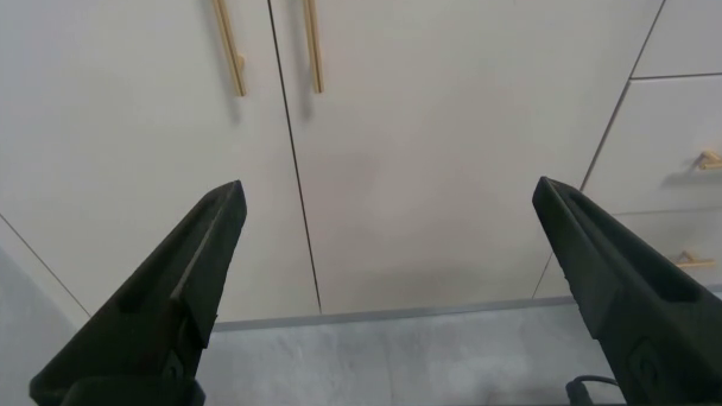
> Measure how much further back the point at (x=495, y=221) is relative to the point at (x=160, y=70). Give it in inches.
~7.2 inches
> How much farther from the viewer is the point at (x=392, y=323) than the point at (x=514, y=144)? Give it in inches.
~13.0 inches
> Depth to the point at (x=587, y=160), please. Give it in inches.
~20.9 inches
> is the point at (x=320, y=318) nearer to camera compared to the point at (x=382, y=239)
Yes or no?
no
